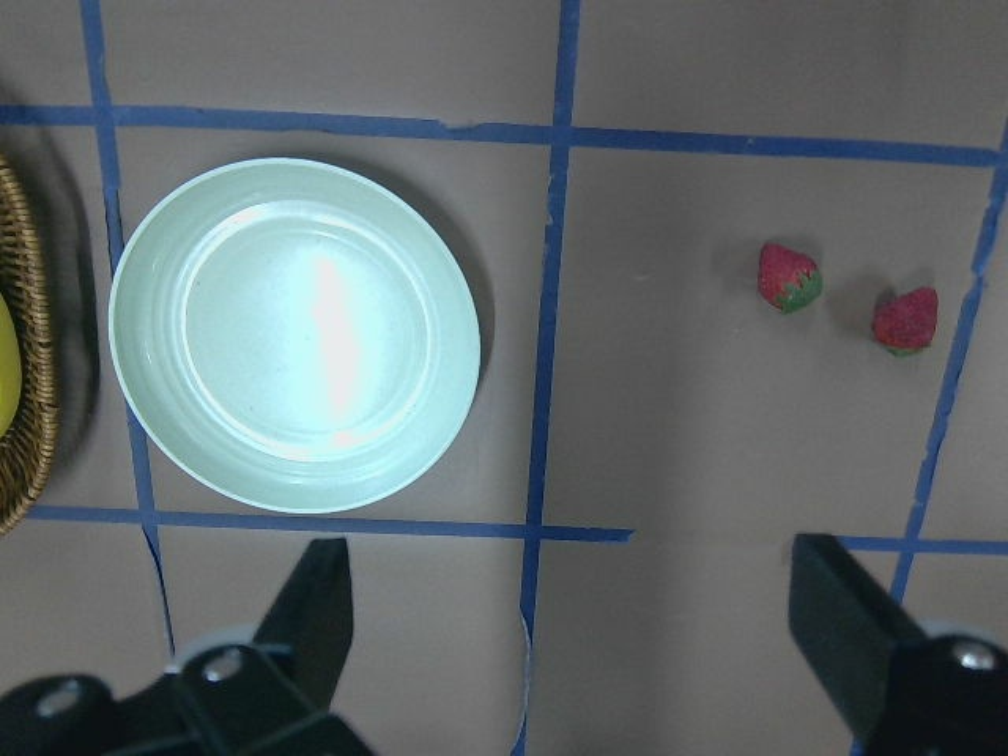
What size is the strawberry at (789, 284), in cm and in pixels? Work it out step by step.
Physical size: about 3.3 cm
Opposite edges: (789, 249), (789, 312)
Apparent size = 312 - 249 = 63 px
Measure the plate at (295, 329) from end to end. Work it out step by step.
Physical size: about 19.7 cm
Opposite edges: (161, 202), (427, 468)
Apparent size = sqrt((427 - 161)^2 + (468 - 202)^2) = 376 px
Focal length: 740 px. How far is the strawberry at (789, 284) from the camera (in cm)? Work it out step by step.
Depth = focal length * physical size / apparent size = 740 * 3.3 / 63 = 38.8 cm
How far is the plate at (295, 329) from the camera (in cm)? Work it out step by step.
Depth = focal length * physical size / apparent size = 740 * 19.7 / 376 = 38.8 cm
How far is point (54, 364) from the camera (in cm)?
42.3
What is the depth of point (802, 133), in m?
0.388
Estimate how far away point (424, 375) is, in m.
0.418
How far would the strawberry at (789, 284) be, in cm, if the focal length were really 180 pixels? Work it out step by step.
Depth = focal length * physical size / apparent size = 180 * 3.3 / 63 = 9.4 cm
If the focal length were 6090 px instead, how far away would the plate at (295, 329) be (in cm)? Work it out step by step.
Depth = focal length * physical size / apparent size = 6090 * 19.7 / 376 = 319.1 cm
